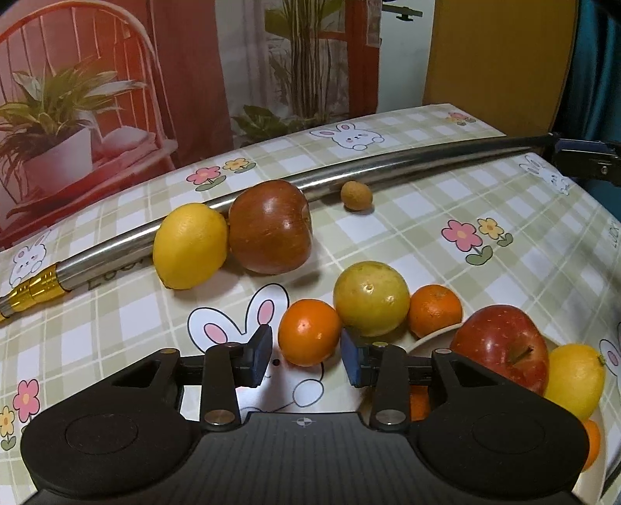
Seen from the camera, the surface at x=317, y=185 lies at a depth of 0.25 m.
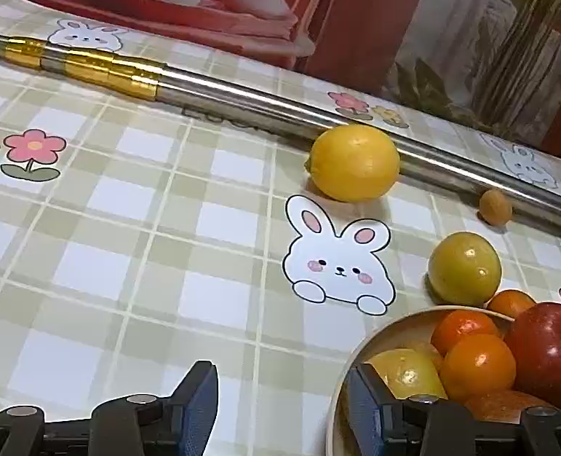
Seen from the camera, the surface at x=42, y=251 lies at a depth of 0.26 m.
